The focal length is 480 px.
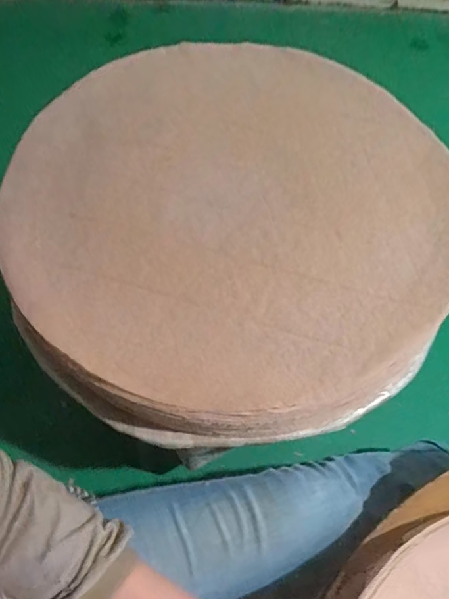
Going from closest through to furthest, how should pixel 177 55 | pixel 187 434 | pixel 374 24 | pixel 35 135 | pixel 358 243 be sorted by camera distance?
pixel 187 434 → pixel 358 243 → pixel 35 135 → pixel 177 55 → pixel 374 24

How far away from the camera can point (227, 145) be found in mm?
652

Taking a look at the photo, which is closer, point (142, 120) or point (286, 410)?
point (286, 410)

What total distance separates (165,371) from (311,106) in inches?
16.60

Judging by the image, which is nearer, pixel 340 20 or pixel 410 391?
pixel 410 391

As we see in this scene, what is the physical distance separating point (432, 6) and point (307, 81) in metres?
0.82

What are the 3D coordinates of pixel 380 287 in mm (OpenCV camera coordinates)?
(167, -4, 546)

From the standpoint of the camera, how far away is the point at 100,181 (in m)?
0.62

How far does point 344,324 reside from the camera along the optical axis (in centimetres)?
52.2

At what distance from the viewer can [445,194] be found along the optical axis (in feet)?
2.01

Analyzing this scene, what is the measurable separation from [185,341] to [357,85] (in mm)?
429

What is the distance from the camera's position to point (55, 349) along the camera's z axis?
484mm

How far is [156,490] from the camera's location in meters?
0.48

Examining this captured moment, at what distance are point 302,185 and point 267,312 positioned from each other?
179mm

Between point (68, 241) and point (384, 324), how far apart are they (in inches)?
14.37

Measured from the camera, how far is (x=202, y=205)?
601 mm

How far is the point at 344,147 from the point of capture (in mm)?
661

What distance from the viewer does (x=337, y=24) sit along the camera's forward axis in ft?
4.58

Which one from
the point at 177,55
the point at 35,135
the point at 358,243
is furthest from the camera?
the point at 177,55

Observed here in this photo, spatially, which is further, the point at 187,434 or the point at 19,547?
the point at 187,434

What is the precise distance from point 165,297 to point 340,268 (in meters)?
0.20

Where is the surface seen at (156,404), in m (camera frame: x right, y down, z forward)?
(-0.070, 0.110, 0.465)

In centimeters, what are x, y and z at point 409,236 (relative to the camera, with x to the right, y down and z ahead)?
(20.6, -6.0, 58.3)
